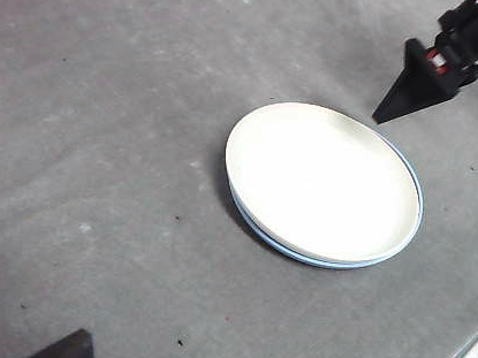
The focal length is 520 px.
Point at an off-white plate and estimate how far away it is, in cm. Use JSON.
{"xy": [323, 183], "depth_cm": 53.9}
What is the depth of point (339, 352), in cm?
44.3
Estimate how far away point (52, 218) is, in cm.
45.9
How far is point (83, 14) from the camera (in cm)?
62.8
